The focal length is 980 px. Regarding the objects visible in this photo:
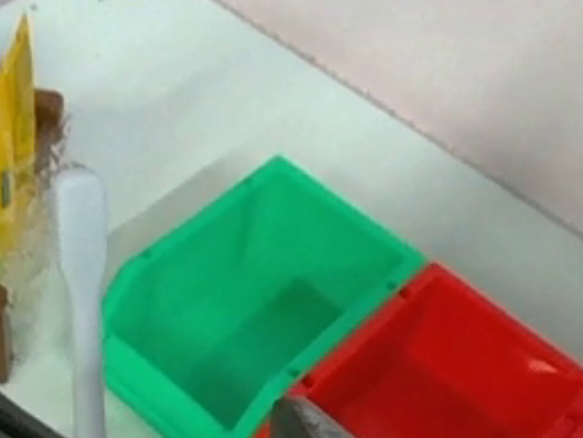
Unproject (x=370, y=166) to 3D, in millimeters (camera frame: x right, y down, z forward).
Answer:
(57, -38, 772)

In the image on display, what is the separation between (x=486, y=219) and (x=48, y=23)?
39.3cm

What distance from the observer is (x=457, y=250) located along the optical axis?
0.727m

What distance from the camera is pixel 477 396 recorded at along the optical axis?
617 mm

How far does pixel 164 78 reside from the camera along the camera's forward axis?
0.801 metres

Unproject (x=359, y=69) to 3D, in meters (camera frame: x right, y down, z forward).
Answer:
(0.051, -0.121, 0.830)

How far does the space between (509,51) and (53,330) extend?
0.377 meters

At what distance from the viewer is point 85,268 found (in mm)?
183

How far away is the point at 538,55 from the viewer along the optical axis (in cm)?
72.4

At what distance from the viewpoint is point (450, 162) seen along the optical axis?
2.601 feet

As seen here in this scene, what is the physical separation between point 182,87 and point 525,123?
0.263m

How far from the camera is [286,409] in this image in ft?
0.446

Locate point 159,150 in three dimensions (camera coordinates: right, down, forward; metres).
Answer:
(-0.102, -0.051, 0.744)

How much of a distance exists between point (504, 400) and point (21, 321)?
0.303m

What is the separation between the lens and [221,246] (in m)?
0.631

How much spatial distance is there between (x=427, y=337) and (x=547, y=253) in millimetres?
164

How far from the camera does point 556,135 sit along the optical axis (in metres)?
0.743
